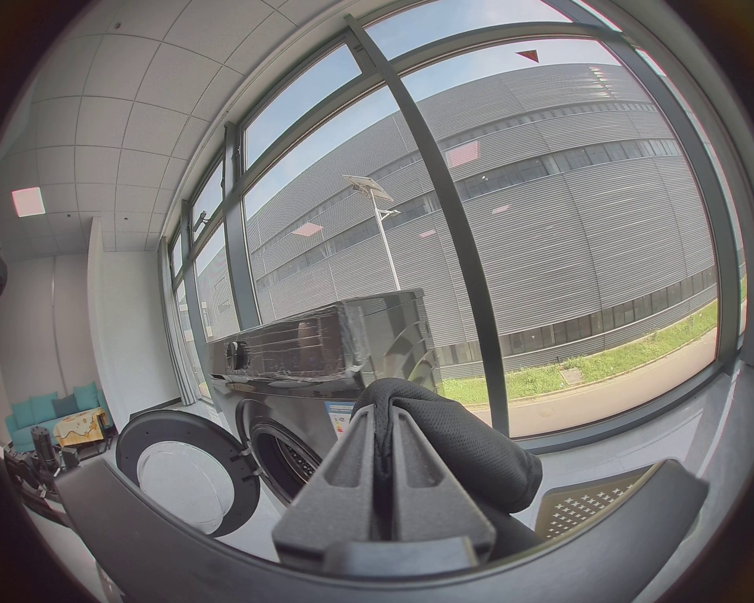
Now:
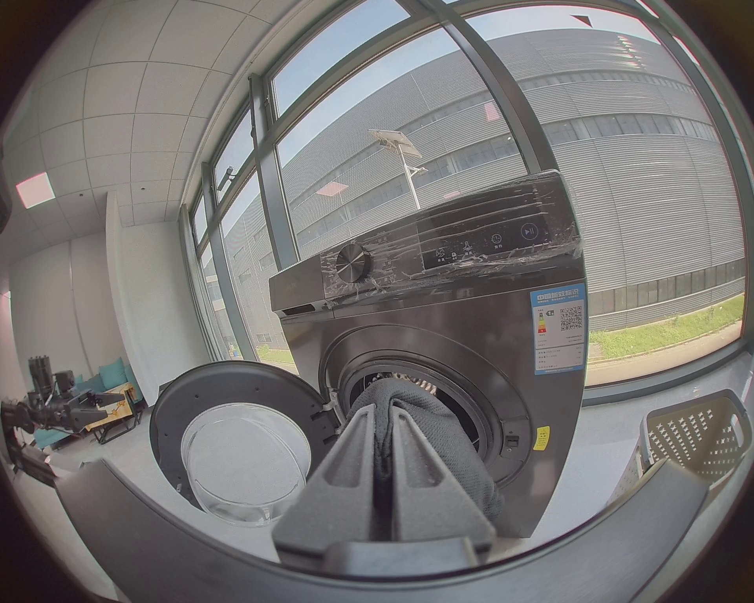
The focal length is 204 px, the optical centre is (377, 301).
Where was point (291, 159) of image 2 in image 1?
[254, 212]
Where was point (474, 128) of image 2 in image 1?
[401, 193]
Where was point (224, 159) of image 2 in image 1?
[202, 199]
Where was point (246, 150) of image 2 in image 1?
[218, 199]
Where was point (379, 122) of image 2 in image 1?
[323, 185]
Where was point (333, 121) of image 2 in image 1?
[288, 180]
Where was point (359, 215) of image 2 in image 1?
[304, 273]
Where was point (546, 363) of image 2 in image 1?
hidden
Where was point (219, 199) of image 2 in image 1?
[194, 239]
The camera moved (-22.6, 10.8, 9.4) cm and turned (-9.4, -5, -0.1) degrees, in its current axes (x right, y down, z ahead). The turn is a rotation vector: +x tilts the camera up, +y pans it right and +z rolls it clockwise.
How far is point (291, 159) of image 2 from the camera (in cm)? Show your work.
Same point in image 1: (254, 212)
Lens distortion: too large to triangulate
Depth ≈ 123.0 cm
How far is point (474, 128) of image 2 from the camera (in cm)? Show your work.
Same point in image 1: (401, 193)
Lens distortion: too large to triangulate
Depth ≈ 63.0 cm
